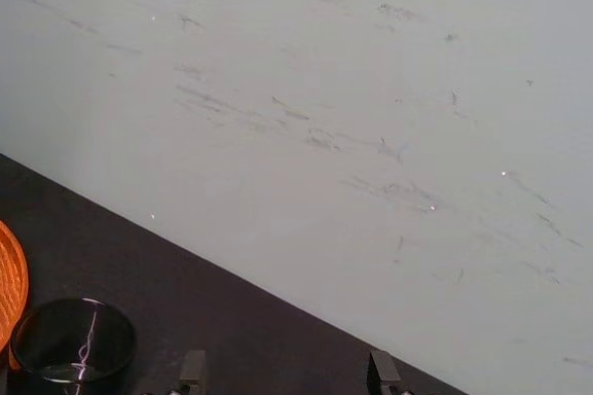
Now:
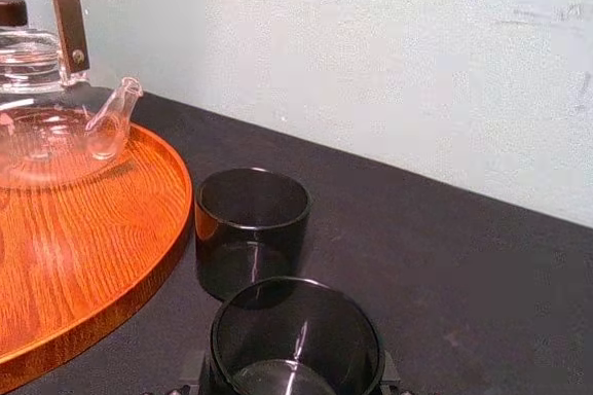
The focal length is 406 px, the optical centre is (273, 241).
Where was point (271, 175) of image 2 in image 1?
[102, 307]
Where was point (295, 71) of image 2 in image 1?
[168, 178]
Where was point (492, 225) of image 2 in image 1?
[319, 355]
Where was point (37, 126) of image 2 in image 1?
out of view
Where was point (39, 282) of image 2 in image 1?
out of view
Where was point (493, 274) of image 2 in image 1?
out of view
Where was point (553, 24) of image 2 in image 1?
[377, 196]
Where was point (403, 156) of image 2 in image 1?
[257, 273]
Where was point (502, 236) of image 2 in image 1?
[325, 367]
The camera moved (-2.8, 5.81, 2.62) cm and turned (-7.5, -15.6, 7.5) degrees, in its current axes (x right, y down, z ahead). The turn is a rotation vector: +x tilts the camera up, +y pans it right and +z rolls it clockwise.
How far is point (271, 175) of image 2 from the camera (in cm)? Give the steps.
Same point in image 1: (102, 307)
Lens distortion: small
With the camera's turn undone = (102, 307) rotated by (7.5, 15.6, -7.5) degrees = (228, 263)
Parallax in y = 263 - 175 = 88 px
Pixels from centre = 263 - 241 = 22 px
Depth = (focal length * move down - pixels from centre * move ahead) / parallax = (406 * 5.81 - 22 * 2.62) / 88 = (2358.86 - 57.64) / 88 = 2301.22 / 88 = 26.2 cm
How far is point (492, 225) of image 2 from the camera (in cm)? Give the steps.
Same point in image 1: (319, 355)
Lens distortion: small
With the camera's turn undone = (319, 355) rotated by (7.5, 15.6, -7.5) degrees = (447, 291)
Parallax in y = 291 - 225 = 66 px
Pixels from centre = 291 - 241 = 50 px
Depth = (focal length * move down - pixels from centre * move ahead) / parallax = (406 * 5.81 - 50 * 2.62) / 66 = (2358.86 - 131) / 66 = 2227.86 / 66 = 33.8 cm
